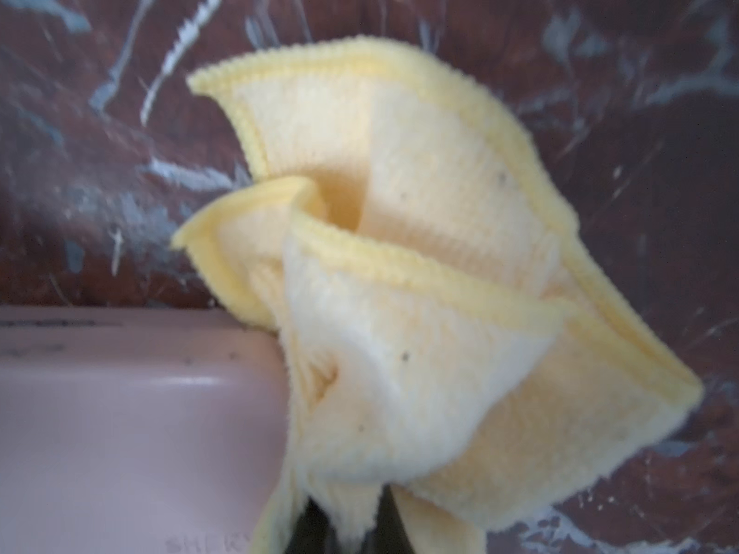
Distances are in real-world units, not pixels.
direct distance pixel [313, 85]–pixel [363, 537]: 3 inches.
direct distance pixel [693, 85]–pixel [70, 53]: 6 inches.
direct distance pixel [84, 493]–pixel [676, 188]: 7 inches.
estimated depth of pixel [84, 493]: 3 inches.
pixel [99, 175] depth estimate: 3 inches.
